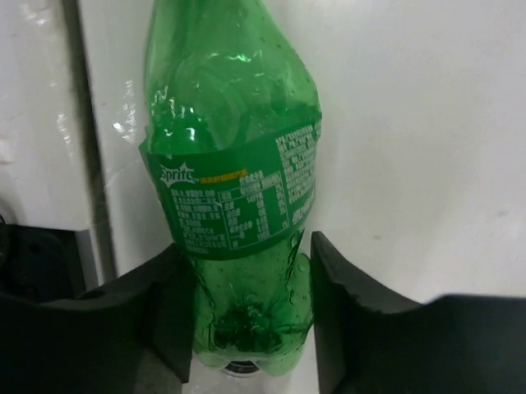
Measured from the fingertips, the green bottle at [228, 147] is 2.7 in away.
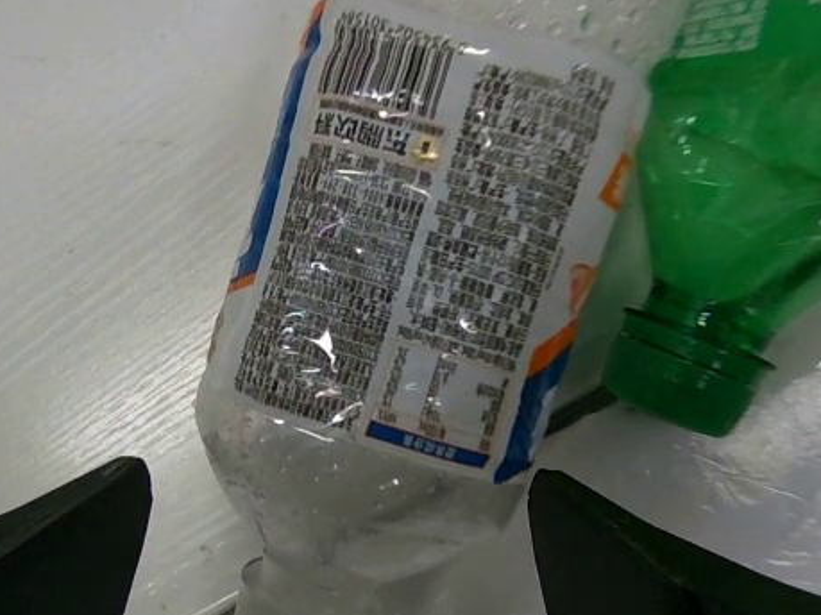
Measured from the fingertips, the green bottle is 4.1 in away.
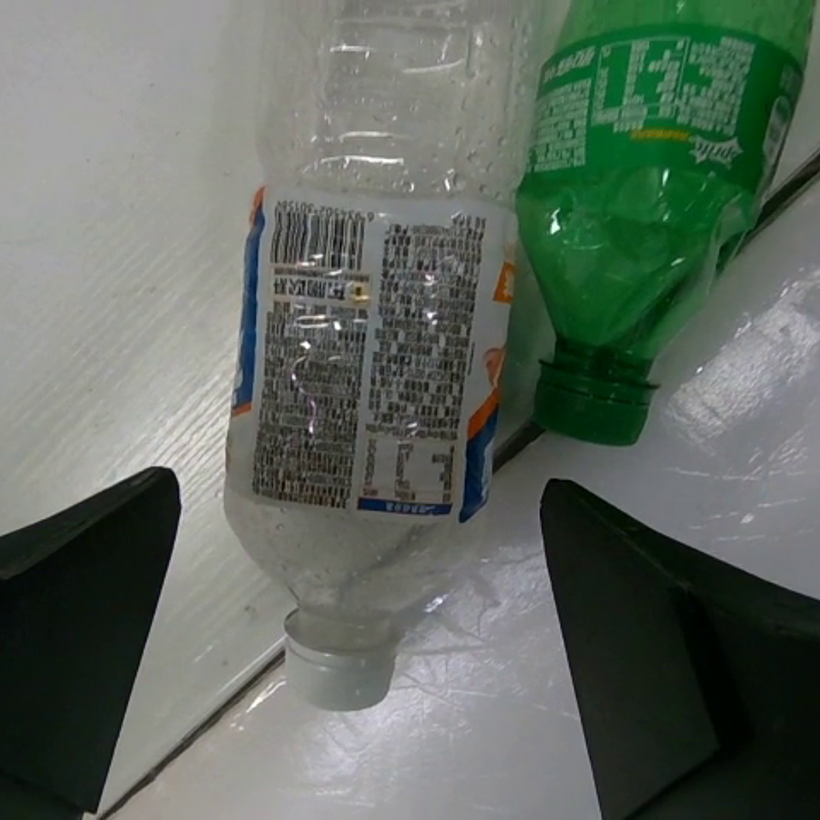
Measured from the fingertips, the green bottle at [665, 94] is 4.3 in away.
